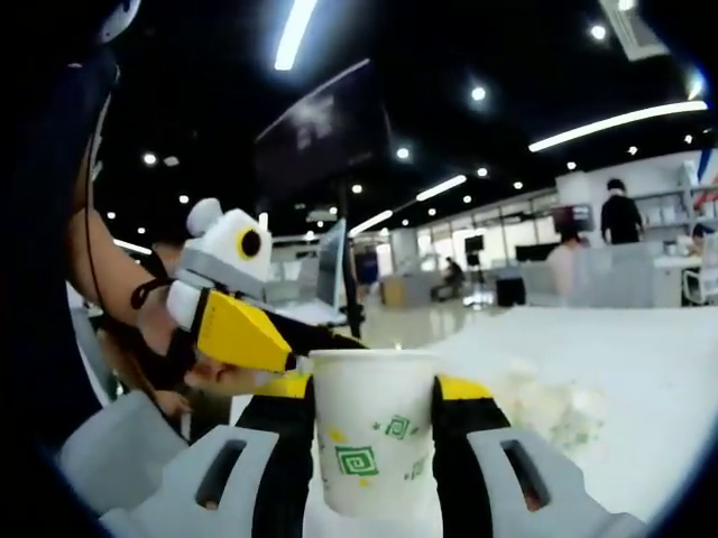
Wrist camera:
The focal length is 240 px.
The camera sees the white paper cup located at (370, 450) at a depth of 8.2 cm.
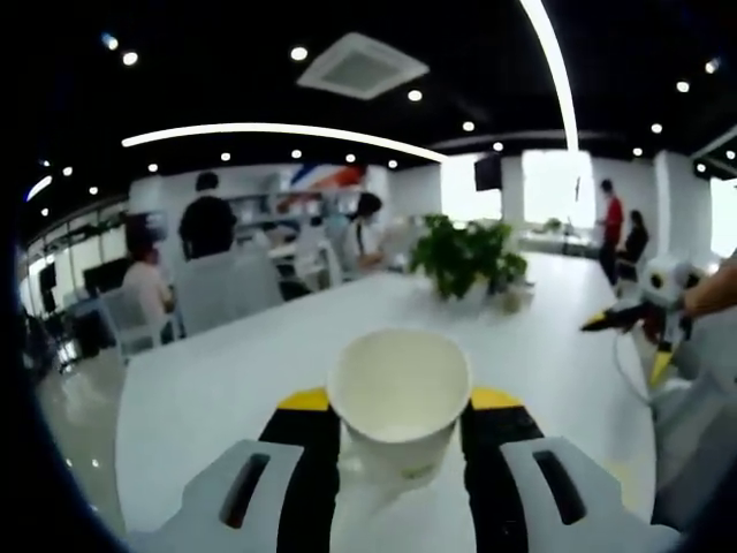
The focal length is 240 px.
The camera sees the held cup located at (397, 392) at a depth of 12.6 cm.
